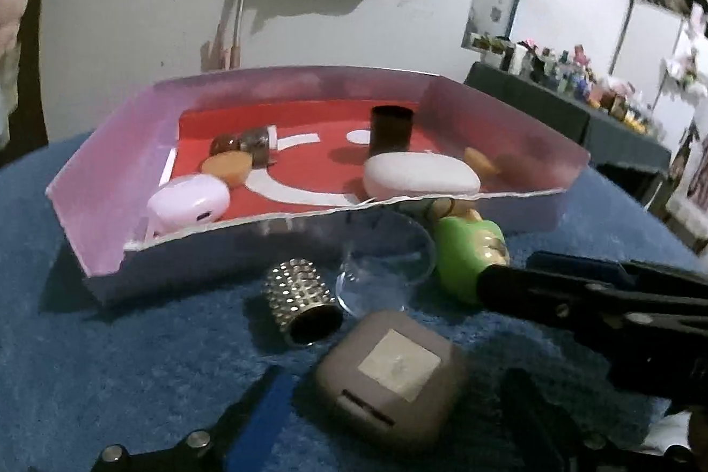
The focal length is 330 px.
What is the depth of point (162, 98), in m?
0.214
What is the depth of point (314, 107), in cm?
29.0
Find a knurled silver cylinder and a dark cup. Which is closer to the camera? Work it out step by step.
Knurled silver cylinder: at (306, 311), depth ~ 12.1 cm
Dark cup: at (390, 120), depth ~ 23.8 cm
Comparison: 12.1 < 23.8
Closer to the camera: knurled silver cylinder
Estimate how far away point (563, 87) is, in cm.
133.2
